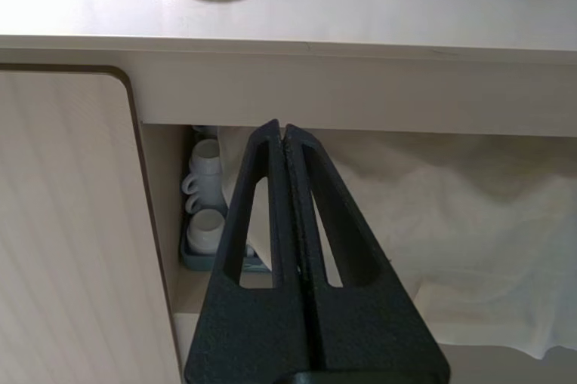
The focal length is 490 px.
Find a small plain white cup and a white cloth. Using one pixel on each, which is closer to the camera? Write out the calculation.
Small plain white cup: pixel (204, 232), depth ≈ 80.4 cm
White cloth: pixel (526, 228), depth ≈ 72.0 cm
Compare the depths: 72.0 < 80.4
Answer: white cloth
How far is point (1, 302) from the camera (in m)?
0.749
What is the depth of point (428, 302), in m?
0.772
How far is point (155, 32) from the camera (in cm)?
45.2
